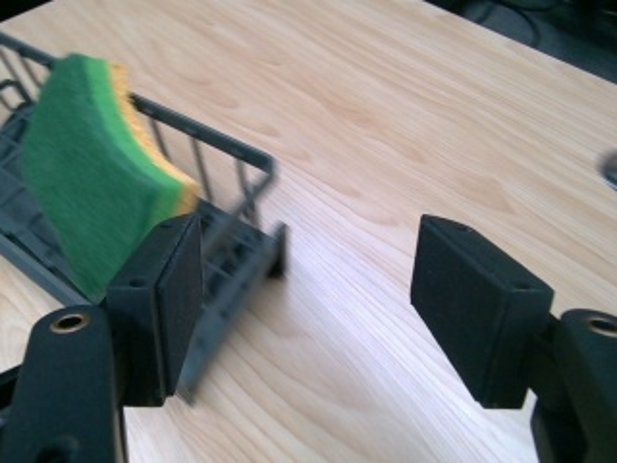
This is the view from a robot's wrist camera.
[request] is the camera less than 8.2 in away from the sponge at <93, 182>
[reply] yes
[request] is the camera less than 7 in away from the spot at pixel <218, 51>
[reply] no
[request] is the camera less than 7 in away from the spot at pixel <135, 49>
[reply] no
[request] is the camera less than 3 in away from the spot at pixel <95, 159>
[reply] no
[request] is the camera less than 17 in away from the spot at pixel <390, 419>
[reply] yes
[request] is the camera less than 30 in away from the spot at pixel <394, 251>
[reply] yes
